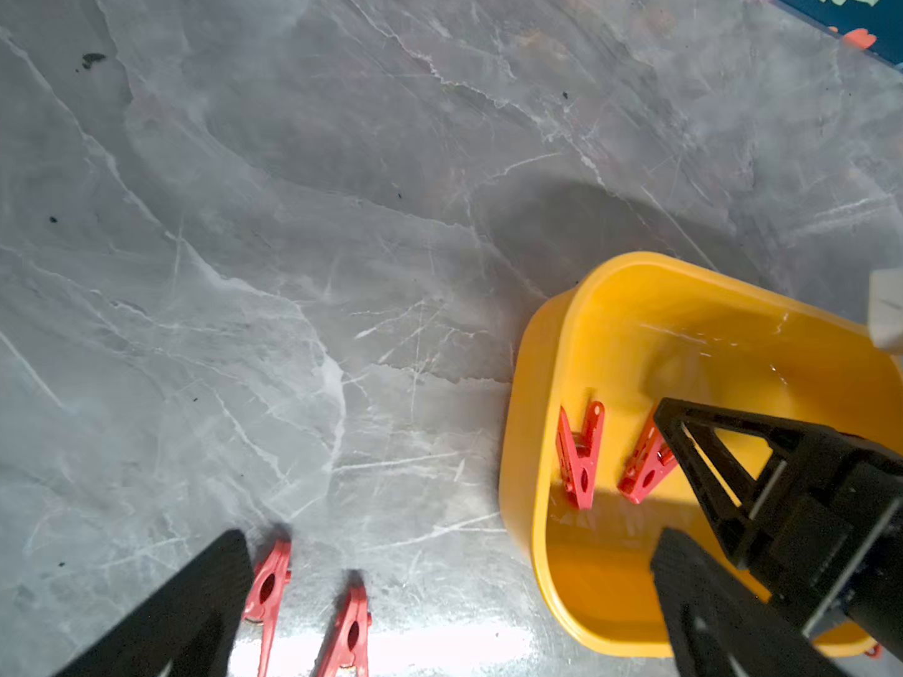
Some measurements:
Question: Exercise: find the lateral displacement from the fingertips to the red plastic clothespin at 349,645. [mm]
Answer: Left 53 millimeters.

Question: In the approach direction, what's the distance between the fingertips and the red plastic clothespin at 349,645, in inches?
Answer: 1.9 inches.

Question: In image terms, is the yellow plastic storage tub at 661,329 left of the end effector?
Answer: No.

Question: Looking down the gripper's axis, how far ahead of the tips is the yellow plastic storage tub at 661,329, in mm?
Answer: 173 millimeters.

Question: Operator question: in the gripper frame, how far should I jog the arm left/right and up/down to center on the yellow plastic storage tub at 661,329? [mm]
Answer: Right 128 millimeters; down 42 millimeters.

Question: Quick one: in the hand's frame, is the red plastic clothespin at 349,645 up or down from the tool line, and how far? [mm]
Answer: Down 134 millimeters.

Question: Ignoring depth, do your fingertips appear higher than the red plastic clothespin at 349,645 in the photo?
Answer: Yes.

